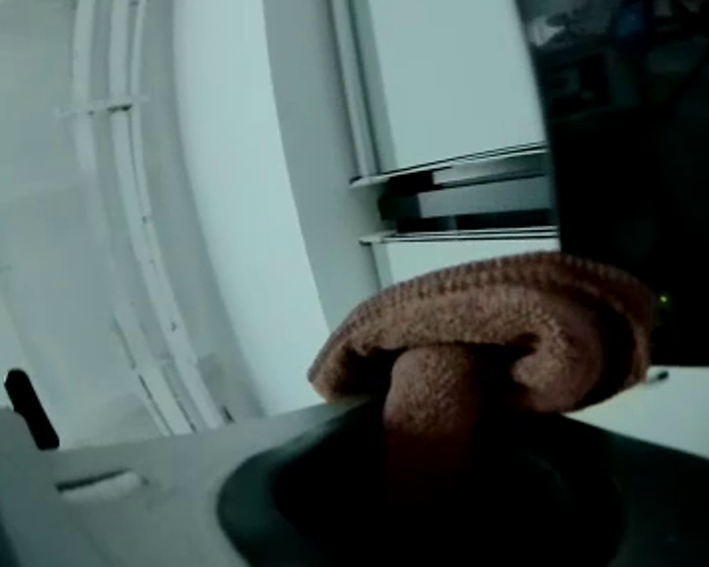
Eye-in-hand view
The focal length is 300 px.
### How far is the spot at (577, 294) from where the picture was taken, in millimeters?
About 69 millimeters.

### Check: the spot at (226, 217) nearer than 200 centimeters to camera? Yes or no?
Yes

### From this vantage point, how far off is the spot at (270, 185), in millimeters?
It's roughly 694 millimeters from the lens.

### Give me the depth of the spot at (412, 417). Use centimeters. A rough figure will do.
The spot at (412, 417) sits about 9 centimeters away.

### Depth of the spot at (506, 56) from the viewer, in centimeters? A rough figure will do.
It's 38 centimeters away.

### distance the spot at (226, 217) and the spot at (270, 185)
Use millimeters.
It's about 411 millimeters.

